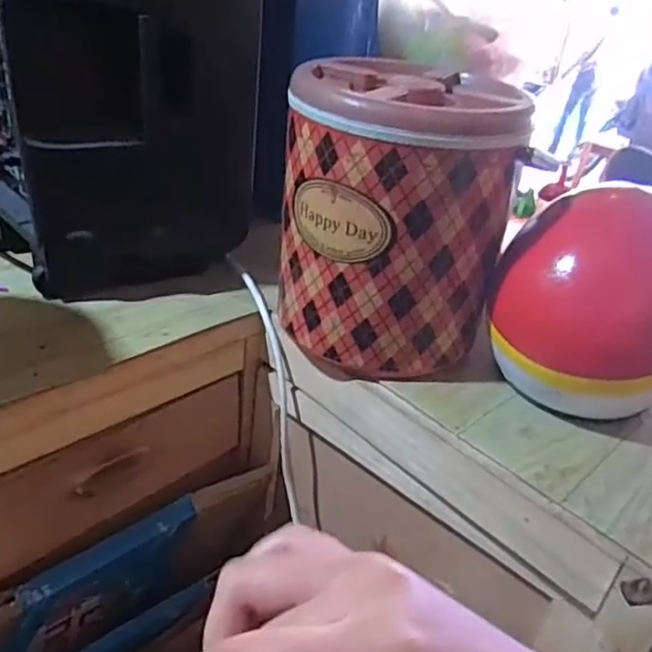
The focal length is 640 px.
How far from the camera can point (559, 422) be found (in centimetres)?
74.3

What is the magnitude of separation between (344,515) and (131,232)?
49.3cm

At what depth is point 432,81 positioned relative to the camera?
0.748 m

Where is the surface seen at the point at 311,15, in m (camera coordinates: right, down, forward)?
(-0.023, -0.501, 1.029)

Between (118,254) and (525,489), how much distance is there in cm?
58.7

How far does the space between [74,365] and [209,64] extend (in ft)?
1.288

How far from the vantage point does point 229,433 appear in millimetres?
964

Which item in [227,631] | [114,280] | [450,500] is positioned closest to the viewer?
[227,631]

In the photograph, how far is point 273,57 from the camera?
1.022 m

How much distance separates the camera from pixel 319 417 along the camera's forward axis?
873 millimetres

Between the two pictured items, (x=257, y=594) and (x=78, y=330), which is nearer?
(x=257, y=594)

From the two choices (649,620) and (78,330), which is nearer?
(649,620)

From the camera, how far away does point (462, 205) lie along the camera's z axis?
66.4 cm

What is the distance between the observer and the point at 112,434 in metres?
0.805

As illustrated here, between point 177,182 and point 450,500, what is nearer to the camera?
point 450,500

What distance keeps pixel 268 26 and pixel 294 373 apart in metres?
0.550

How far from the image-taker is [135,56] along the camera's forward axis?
74.7cm

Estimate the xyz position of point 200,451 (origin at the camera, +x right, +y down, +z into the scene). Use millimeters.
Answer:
(-185, 185, 939)

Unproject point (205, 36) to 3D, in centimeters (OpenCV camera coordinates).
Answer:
(-14.1, -33.8, 74.4)

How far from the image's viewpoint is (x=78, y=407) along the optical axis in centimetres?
74.0

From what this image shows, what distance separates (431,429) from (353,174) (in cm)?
29.5

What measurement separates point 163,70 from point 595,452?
2.160ft

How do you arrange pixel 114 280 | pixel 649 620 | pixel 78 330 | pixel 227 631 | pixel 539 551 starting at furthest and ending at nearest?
pixel 114 280 > pixel 78 330 > pixel 539 551 > pixel 649 620 > pixel 227 631
